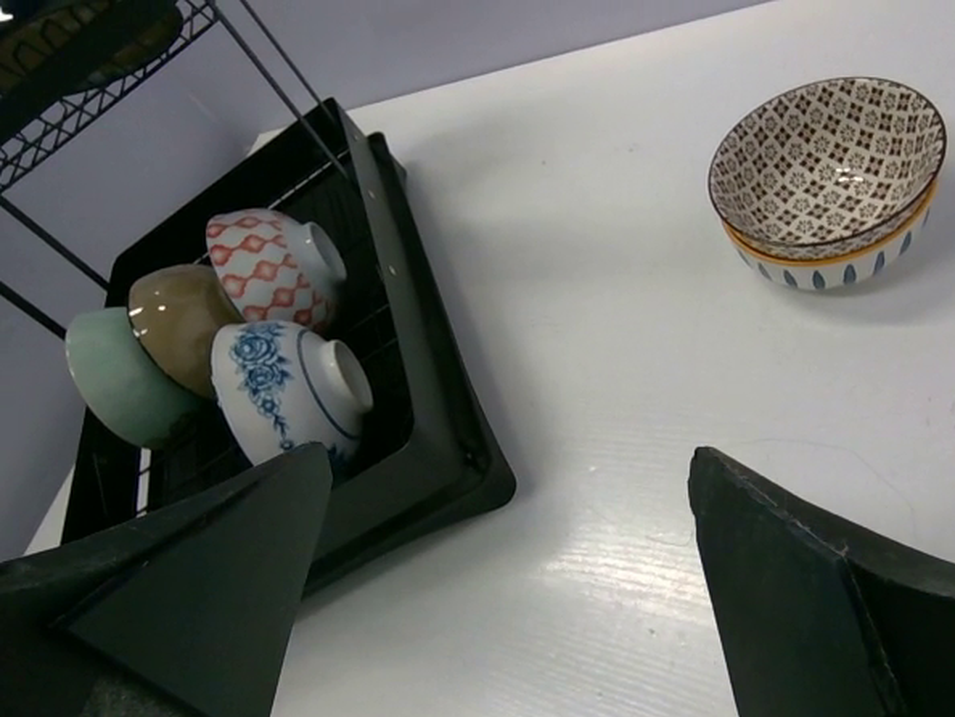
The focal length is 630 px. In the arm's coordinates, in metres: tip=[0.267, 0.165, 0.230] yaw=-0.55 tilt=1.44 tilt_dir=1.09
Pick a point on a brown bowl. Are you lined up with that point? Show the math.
Brown bowl: at (180, 306)
Where the gripper would land if lowered vertically: (727, 626)
Gap right in the picture ~ -0.310 m
Gap up in the picture ~ 0.212 m
Picture right, in the arm's axes = (cos(yaw), sin(yaw)) = (cos(-0.55), sin(-0.55)) = (0.853, -0.523)
Picture up, in the arm's axes = (-sin(yaw), cos(yaw)) = (0.523, 0.853)
Move = gap right * picture right + gap up * picture up = -0.310 * (0.853, -0.523) + 0.212 * (0.523, 0.853) = (-0.154, 0.343) m
Target = tip + move = (0.267, 0.165) + (-0.154, 0.343) = (0.113, 0.508) m
Length of the move = sqrt((-0.154)**2 + 0.343**2) = 0.376 m
Lined up (within 0.02 m)? 0.376 >= 0.02, so no
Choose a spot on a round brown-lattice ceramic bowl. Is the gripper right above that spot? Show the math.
Round brown-lattice ceramic bowl: at (833, 161)
Where the gripper would land if lowered vertically: (727, 626)
Gap right in the picture ~ 0.112 m
Gap up in the picture ~ 0.252 m
Picture right, in the arm's axes = (cos(yaw), sin(yaw)) = (cos(-0.55), sin(-0.55)) = (0.853, -0.523)
Picture up, in the arm's axes = (-sin(yaw), cos(yaw)) = (0.523, 0.853)
Move = gap right * picture right + gap up * picture up = 0.112 * (0.853, -0.523) + 0.252 * (0.523, 0.853) = (0.227, 0.156) m
Target = tip + move = (0.267, 0.165) + (0.227, 0.156) = (0.494, 0.321) m
Length of the move = sqrt(0.227**2 + 0.156**2) = 0.275 m
Lined up (within 0.02 m)? 0.275 >= 0.02, so no
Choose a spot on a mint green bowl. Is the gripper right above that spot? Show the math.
Mint green bowl: at (119, 381)
Where the gripper would land if lowered vertically: (727, 626)
Gap right in the picture ~ -0.362 m
Gap up in the picture ~ 0.168 m
Picture right, in the arm's axes = (cos(yaw), sin(yaw)) = (cos(-0.55), sin(-0.55)) = (0.853, -0.523)
Picture up, in the arm's axes = (-sin(yaw), cos(yaw)) = (0.523, 0.853)
Move = gap right * picture right + gap up * picture up = -0.362 * (0.853, -0.523) + 0.168 * (0.523, 0.853) = (-0.221, 0.333) m
Target = tip + move = (0.267, 0.165) + (-0.221, 0.333) = (0.046, 0.498) m
Length of the move = sqrt((-0.221)**2 + 0.333**2) = 0.400 m
Lined up (within 0.02 m)? 0.400 >= 0.02, so no
